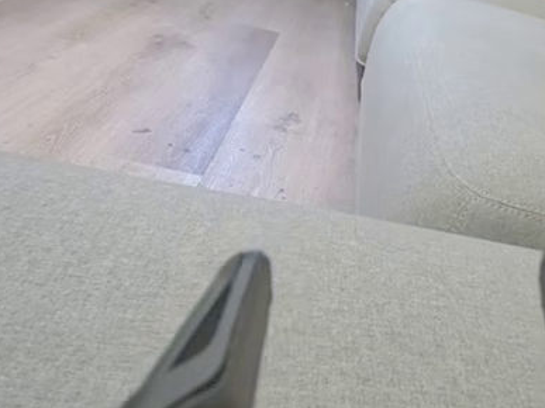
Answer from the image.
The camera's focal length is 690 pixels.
estimated depth of the surface at (445, 386)	259 mm
relative depth the surface at (469, 242) wrt the surface at (207, 245)	78 mm
true distance the surface at (469, 242) to the surface at (404, 241)	56 mm
the surface at (116, 3) to the surface at (207, 245) straight line	2064 mm
depth at the surface at (116, 3)	2254 mm
the surface at (404, 241) z-depth	392 mm
straight-line distance the surface at (445, 386) to the surface at (162, 238)	154 mm
